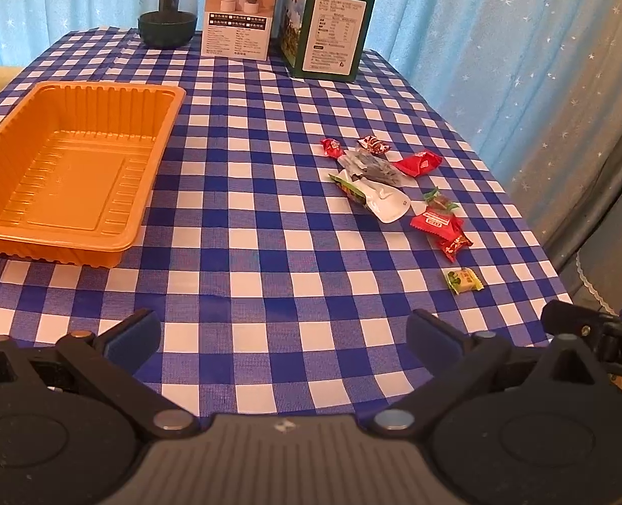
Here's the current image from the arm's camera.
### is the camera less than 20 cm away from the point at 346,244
no

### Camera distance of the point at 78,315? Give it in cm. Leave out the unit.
27.2

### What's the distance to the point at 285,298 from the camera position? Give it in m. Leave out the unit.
0.336

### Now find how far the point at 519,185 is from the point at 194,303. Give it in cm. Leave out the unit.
132.0

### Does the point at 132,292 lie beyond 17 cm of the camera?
yes

